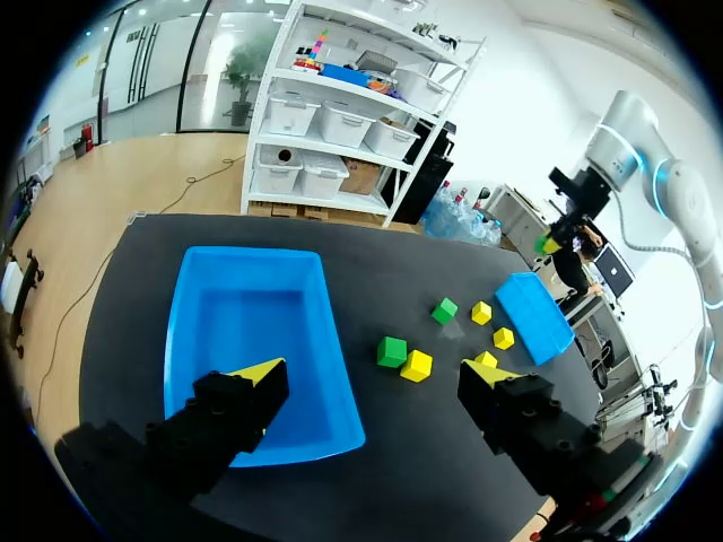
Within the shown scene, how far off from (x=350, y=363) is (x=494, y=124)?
263.4 centimetres

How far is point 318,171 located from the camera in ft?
4.453

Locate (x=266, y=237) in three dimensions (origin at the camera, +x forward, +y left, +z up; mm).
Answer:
(368, 179, 64)

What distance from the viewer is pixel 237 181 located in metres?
1.561

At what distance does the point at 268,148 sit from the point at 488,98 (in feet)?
6.702

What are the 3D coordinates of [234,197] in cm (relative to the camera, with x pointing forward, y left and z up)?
(142.7, 98.6, 56.5)

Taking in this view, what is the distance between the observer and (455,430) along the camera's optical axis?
0.268 m

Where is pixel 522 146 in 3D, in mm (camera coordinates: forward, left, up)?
(2103, -1780, 1544)

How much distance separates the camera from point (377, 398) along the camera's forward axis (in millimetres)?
268

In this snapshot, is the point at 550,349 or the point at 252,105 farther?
the point at 252,105

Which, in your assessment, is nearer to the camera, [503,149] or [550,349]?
[550,349]

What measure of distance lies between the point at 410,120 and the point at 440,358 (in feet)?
6.322

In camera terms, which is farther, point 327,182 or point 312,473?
point 327,182

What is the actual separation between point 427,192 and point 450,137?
2.328 ft

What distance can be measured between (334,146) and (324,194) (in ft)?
1.191

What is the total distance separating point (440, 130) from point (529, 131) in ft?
5.424

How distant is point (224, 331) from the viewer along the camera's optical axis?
242 millimetres

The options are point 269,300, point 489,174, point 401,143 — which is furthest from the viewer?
point 489,174

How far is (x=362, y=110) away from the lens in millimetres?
1513

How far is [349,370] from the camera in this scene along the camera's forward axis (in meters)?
0.279

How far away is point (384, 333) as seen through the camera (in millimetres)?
339

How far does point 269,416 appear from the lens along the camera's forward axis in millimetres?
77

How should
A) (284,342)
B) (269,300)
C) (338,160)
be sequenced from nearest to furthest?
(284,342) → (269,300) → (338,160)
